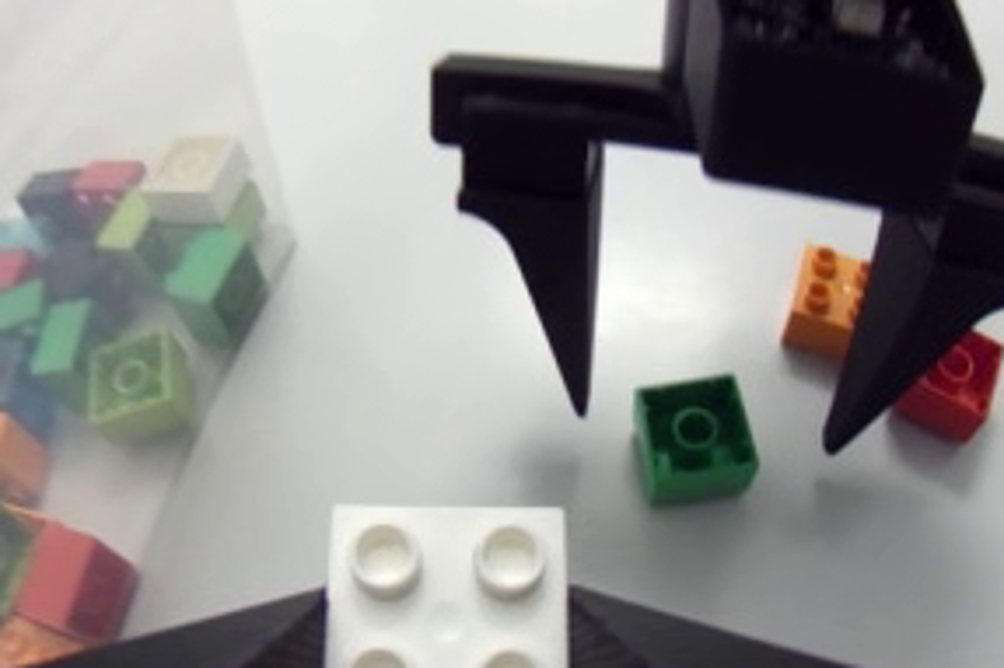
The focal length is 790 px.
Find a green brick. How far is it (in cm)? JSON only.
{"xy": [690, 417], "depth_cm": 22.7}
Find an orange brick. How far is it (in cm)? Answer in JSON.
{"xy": [830, 278], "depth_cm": 24.3}
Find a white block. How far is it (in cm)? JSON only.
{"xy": [449, 575], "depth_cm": 10.4}
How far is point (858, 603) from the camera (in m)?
0.208
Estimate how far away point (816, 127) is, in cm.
10.6
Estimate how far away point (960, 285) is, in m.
0.159
